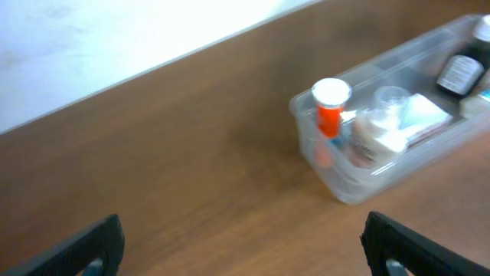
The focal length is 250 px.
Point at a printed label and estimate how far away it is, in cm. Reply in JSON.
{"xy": [463, 69], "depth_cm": 35.8}
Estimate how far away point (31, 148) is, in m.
0.49
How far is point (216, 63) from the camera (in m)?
0.56
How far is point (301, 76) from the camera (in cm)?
48.9
